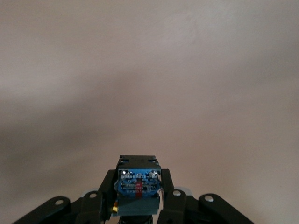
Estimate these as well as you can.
Need depth of the button near (139, 184) from the camera. A rough figure will do.
140 mm

Checking: how far is the point at (241, 85) from the button near (139, 184)? A rough figure will do.
364 mm

Could you estimate how far the point at (284, 138) is from the camera? A rough figure will do.
456 mm

Estimate depth: the point at (241, 85). A rough figure will do.
408 mm

I'm wondering how far the point at (284, 138) is from the point at (129, 49). A rough figure will do.
441 mm

